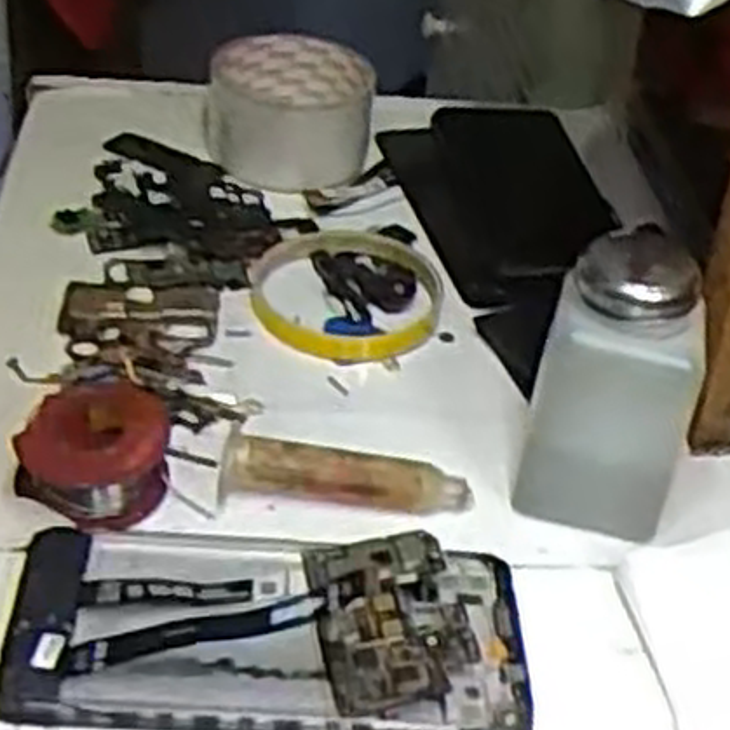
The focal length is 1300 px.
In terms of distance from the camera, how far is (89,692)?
0.39 metres

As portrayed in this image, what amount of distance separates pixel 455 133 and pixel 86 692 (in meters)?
0.43

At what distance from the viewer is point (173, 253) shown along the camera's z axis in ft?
1.95

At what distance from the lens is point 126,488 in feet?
1.52

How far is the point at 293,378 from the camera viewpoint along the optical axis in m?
0.54

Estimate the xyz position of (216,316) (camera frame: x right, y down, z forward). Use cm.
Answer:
(-6.3, -2.1, 56.0)

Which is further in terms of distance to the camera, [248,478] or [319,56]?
[319,56]

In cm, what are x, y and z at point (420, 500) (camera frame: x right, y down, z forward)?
(2.0, 4.9, 47.8)

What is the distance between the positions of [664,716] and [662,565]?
6.0 cm

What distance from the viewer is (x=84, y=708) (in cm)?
38.7

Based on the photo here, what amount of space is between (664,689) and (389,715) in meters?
0.09

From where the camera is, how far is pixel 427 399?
1.771ft

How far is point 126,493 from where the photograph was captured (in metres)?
0.47

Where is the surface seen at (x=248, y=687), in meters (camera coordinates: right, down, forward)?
(-0.035, 0.096, 0.400)

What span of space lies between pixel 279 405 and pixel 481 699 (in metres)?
0.16

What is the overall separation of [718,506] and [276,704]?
0.663ft

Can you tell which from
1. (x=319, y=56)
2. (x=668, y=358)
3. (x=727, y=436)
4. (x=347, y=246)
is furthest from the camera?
(x=319, y=56)

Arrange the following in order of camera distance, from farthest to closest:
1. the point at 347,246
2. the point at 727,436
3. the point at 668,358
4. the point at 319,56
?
the point at 319,56
the point at 347,246
the point at 727,436
the point at 668,358

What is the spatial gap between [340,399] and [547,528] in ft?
0.34

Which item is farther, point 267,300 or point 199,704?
point 267,300

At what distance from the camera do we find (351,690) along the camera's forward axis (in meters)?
0.40

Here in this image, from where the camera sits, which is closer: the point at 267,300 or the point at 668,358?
the point at 668,358

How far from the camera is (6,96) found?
1.40 meters
